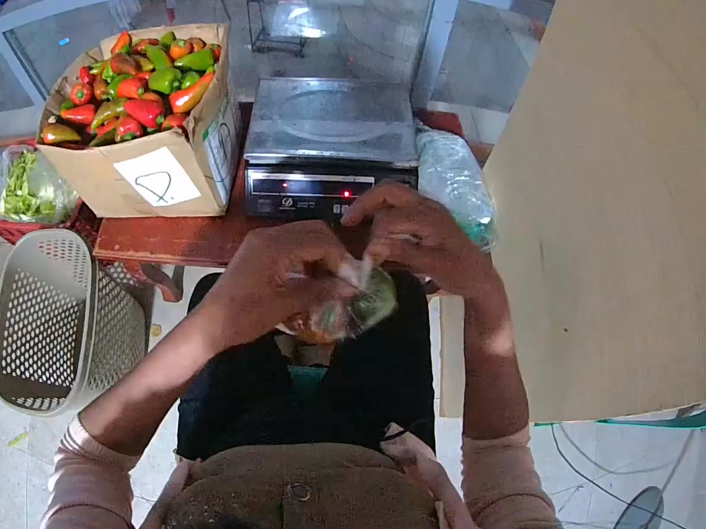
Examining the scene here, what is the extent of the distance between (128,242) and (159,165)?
9.65 inches

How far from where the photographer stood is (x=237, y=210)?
0.726m

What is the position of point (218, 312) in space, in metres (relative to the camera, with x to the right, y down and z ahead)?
(-0.096, 0.036, 0.251)

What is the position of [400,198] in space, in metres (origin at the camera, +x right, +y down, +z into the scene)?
(0.041, -0.055, 0.305)

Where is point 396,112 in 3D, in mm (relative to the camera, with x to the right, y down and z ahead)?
(101, -315, 724)

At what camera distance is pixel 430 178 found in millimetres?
753

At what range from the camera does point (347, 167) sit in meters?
0.688

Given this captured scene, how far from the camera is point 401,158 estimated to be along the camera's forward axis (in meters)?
0.692

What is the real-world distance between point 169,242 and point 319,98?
44.0 cm

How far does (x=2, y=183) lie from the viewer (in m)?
0.792

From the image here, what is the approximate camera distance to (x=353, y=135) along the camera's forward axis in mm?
690

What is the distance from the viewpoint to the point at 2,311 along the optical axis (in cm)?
59.2

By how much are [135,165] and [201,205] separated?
6.84 inches

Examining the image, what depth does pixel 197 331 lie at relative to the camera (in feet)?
0.836

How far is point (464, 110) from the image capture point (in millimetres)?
1358
